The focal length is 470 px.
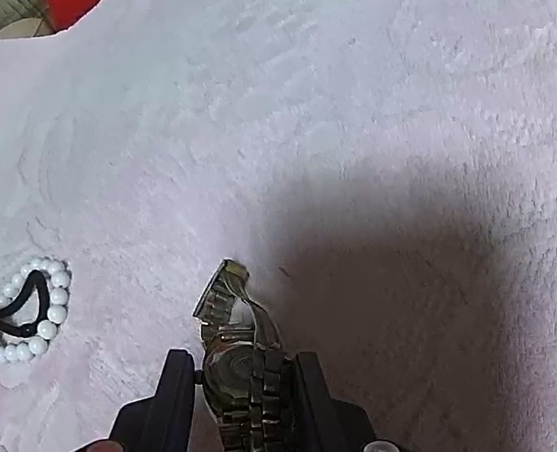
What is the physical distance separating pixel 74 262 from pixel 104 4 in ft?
1.28

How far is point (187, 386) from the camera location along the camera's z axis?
101 millimetres

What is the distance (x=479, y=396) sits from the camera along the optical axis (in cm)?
11.0

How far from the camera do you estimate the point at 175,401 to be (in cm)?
9.2

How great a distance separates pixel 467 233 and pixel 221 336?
3.11 inches

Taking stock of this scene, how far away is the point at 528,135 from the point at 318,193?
0.08 m

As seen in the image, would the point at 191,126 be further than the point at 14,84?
No

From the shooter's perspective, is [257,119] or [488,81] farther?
[257,119]

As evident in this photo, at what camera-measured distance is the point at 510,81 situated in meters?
0.15

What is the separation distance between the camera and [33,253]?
0.25 m

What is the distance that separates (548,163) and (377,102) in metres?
0.07

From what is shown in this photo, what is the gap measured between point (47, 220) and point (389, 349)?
222mm

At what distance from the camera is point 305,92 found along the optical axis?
202mm

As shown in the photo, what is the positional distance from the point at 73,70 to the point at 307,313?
0.36 m

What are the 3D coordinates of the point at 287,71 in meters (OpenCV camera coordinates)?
(0.005, -0.074, 0.216)

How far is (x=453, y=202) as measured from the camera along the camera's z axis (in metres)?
0.14

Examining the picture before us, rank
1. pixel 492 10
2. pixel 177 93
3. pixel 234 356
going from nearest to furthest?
pixel 234 356 < pixel 492 10 < pixel 177 93

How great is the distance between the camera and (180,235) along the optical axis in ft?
0.65

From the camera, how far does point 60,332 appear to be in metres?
0.20

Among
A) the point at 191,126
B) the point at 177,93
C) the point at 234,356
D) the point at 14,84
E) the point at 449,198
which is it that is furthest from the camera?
the point at 14,84

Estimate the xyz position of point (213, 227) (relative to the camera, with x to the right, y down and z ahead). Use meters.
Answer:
(-0.026, 0.000, 0.189)

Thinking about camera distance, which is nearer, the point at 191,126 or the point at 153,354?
the point at 153,354

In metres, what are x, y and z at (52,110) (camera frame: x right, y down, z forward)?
(-0.194, -0.102, 0.364)
